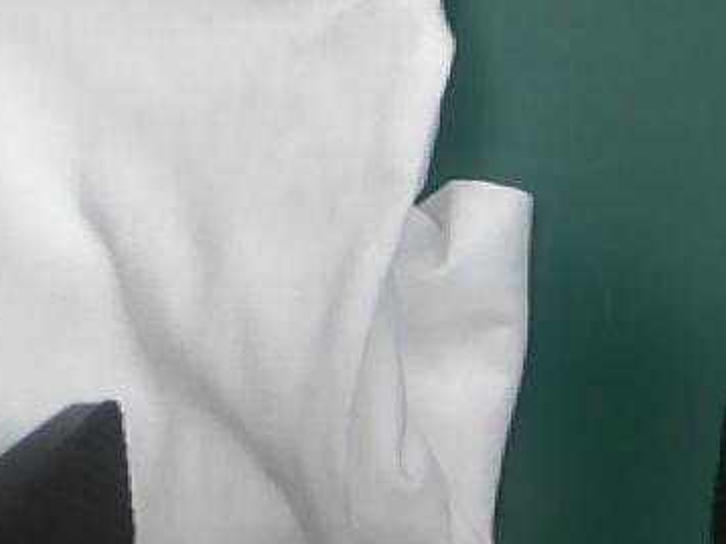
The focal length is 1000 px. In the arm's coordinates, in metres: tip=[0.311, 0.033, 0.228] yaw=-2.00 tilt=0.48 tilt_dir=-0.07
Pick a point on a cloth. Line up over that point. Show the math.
Cloth: at (98, 108)
Going straight down, the gripper lands at: (506, 375)
Error right in the picture ≈ -0.119 m
Error up in the picture ≈ 0.073 m
Picture right, in the arm's axes = (cos(yaw), sin(yaw)) = (cos(-2.00), sin(-2.00)) = (-0.416, -0.909)
Picture up, in the arm's axes = (-sin(yaw), cos(yaw)) = (0.909, -0.416)
Move = error right * picture right + error up * picture up = -0.119 * (-0.416, -0.909) + 0.073 * (0.909, -0.416) = (0.116, 0.078) m
Target = tip + move = (0.311, 0.033) + (0.116, 0.078) = (0.427, 0.111) m
Length of the move = sqrt(0.116^2 + 0.078^2) = 0.140 m
Lined up to begin with (within 0.02 m)? 0.140 >= 0.02, so no
